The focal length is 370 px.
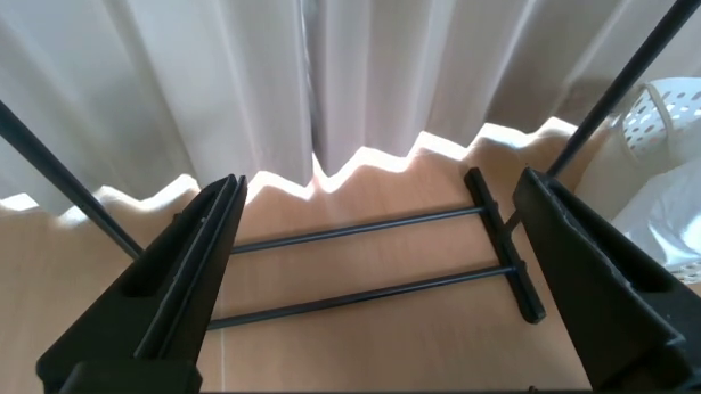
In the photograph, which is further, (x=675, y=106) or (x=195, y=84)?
(x=675, y=106)

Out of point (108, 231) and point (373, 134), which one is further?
point (373, 134)

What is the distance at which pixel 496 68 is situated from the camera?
786mm

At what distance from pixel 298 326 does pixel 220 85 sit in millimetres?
502

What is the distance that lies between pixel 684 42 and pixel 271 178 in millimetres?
1011

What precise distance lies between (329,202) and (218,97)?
0.376 m

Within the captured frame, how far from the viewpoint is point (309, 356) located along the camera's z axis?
0.753 meters

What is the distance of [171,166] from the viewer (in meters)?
0.882

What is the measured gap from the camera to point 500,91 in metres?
0.902

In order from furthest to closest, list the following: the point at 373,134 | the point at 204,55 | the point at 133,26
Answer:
the point at 373,134 > the point at 204,55 > the point at 133,26

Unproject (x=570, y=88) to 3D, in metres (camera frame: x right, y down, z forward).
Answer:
(0.546, -0.271, 0.924)

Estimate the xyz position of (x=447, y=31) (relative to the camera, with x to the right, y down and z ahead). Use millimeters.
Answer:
(191, -328, 739)

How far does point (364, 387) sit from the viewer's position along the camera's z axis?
0.726 meters

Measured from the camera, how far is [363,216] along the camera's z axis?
935 mm

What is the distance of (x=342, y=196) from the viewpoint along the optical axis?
96.6 centimetres

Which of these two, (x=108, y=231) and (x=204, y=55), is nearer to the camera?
(x=108, y=231)

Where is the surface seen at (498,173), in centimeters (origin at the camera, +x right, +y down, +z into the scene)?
(40.3, -6.5, 101.8)

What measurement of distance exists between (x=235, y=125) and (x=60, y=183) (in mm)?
373

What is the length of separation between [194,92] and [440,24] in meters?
0.465

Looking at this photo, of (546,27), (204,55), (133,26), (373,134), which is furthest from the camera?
(373,134)

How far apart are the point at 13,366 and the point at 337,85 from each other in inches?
33.14

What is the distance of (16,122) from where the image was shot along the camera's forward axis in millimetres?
385

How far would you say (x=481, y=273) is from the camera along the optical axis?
2.758ft
